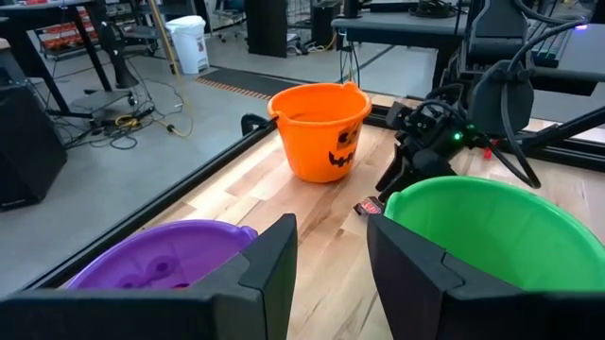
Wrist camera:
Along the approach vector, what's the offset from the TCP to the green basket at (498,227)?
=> About 18.1 centimetres
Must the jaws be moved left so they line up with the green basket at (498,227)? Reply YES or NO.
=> NO
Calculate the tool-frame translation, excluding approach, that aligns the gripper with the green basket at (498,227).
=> Right: 18.9 centimetres / down: 10.5 centimetres
